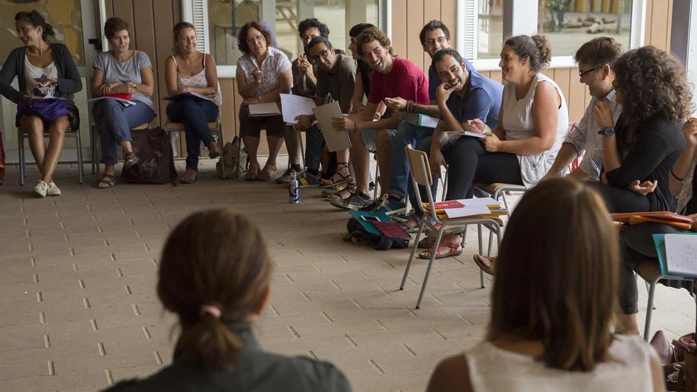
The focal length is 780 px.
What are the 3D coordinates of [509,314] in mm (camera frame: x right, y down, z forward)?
(246, 180, 1191)

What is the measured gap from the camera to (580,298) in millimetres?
1133

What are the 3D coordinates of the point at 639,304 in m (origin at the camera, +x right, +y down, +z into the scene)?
(1.27, 0.47, 3.43)

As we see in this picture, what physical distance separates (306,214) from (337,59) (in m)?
1.23

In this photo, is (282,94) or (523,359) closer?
(523,359)

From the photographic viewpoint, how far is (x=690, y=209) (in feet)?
9.37

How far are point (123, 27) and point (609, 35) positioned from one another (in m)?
4.99

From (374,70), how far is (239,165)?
1.92 m

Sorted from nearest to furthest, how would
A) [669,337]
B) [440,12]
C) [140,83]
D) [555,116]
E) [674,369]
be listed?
[674,369], [669,337], [555,116], [140,83], [440,12]

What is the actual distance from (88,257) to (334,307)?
1.59 metres

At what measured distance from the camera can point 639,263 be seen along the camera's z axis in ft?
8.87

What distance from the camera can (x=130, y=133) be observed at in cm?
626

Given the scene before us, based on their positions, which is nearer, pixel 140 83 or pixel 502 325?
pixel 502 325

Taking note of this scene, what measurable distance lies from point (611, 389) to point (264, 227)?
3811mm

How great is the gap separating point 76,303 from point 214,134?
11.5ft

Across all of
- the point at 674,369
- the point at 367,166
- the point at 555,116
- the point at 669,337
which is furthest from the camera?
the point at 367,166

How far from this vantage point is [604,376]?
46.3 inches

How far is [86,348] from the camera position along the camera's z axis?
2.99m

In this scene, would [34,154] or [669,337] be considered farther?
[34,154]

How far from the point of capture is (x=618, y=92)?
10.1 feet

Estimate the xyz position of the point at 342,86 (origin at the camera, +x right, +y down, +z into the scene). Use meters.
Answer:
(-0.05, -0.81, 5.74)

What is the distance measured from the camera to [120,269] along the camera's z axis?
4035 mm

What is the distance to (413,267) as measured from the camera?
4019 millimetres
